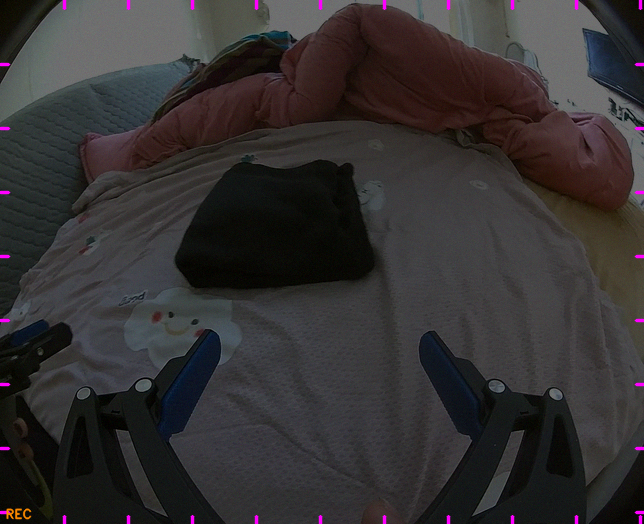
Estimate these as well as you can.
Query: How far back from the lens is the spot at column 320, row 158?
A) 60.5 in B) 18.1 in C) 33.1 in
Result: B
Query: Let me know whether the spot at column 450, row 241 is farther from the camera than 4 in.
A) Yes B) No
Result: A
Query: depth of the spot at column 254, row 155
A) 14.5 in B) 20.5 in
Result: B
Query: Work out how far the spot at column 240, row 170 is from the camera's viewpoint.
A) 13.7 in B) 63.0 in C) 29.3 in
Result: A
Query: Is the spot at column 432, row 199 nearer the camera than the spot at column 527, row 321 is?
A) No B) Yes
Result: A
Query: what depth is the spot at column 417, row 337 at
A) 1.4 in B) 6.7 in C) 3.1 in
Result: B
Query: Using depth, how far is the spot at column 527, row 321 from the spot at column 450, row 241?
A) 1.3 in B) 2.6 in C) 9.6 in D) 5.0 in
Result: D
